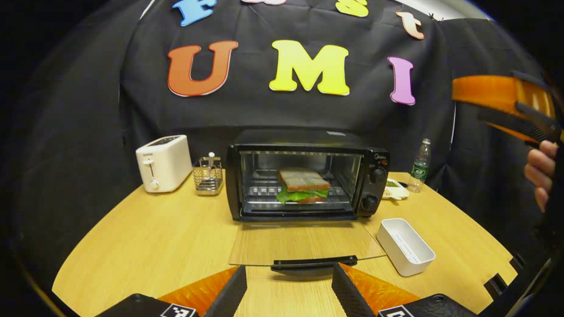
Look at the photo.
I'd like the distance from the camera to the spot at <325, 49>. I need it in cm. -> Approx. 69.8 centimeters
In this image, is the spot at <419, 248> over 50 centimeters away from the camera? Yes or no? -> No
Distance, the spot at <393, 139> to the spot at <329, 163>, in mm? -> Approx. 447 millimeters
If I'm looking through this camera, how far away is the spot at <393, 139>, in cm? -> Approx. 78.2 centimeters
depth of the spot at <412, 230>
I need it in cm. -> Approx. 28.3 centimeters
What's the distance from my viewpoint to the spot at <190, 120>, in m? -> Approx. 0.711 meters
